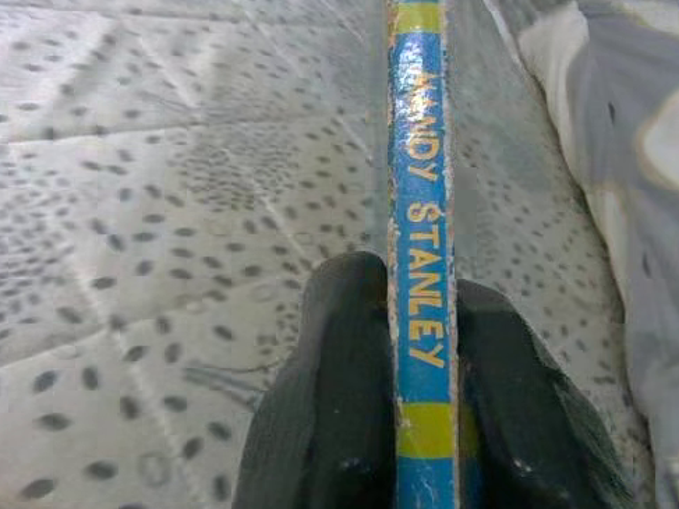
Question: Does point (668, 13) appear deeper in the image than point (38, 127)?
Answer: Yes

Question: Does point (478, 453) appear deeper in the image than point (4, 142)?
Answer: No

Question: Does point (43, 123) appear deeper in the image than point (655, 56)?
Answer: No

Question: Checking: how far is point (478, 453) from point (38, 127)? Roughly is fine.
Answer: Approx. 271 mm

Question: Let me know the depth of point (255, 286). Roughly is fine.
Answer: Approx. 265 mm

Question: What's the length of the vector from point (255, 286) to point (655, 56)? Roughly is fine.
Answer: Approx. 384 mm

